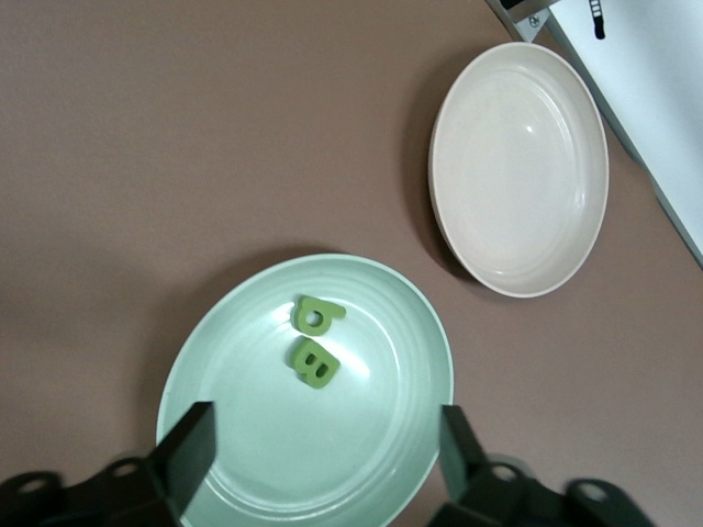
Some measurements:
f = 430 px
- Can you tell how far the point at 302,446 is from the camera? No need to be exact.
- About 11 in
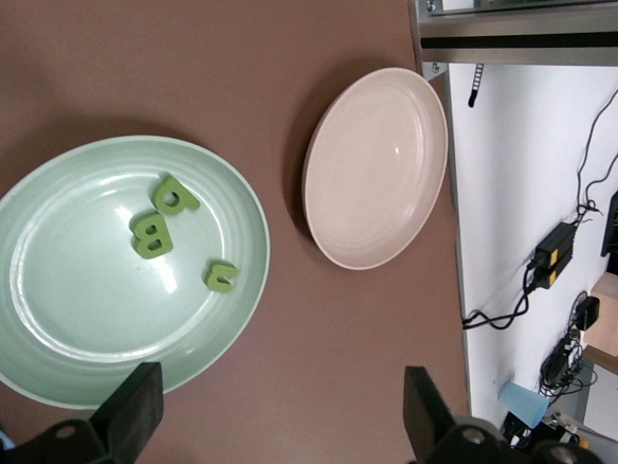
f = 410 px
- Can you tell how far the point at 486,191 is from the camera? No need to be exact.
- About 23 in
